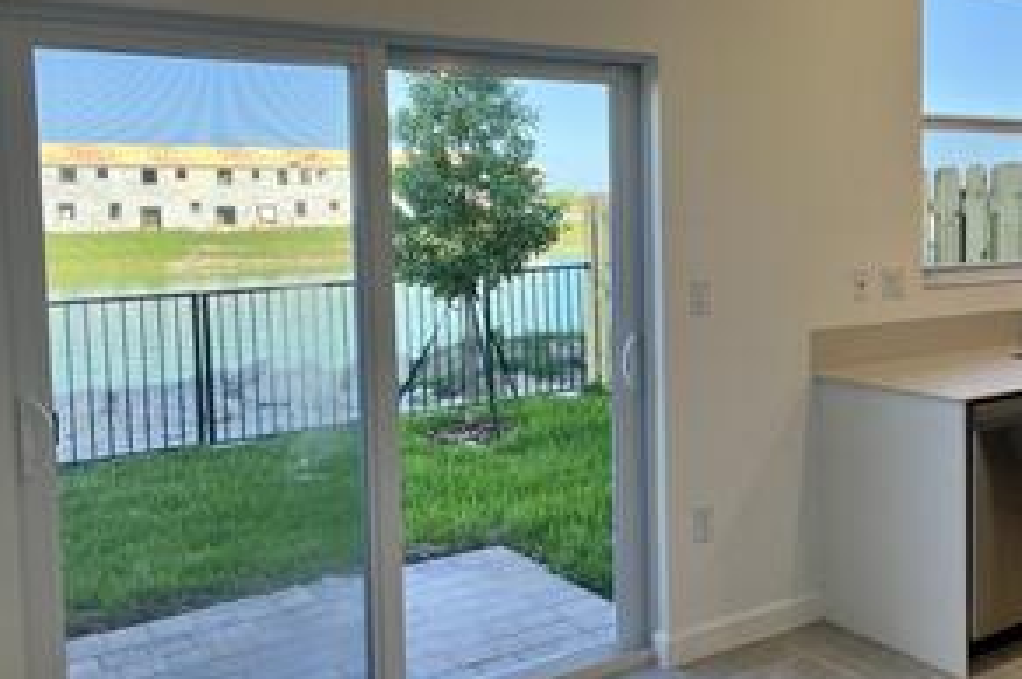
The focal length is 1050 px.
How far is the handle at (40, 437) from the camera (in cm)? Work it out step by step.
Endpoints: (31, 395), (31, 477)
Real size ≈ 19.2 cm
Size in pixels = 477 - 395 = 82 px
Depth = focal length * real size / size in pixels = 1050 * 19.2 / 82 = 245.9 cm
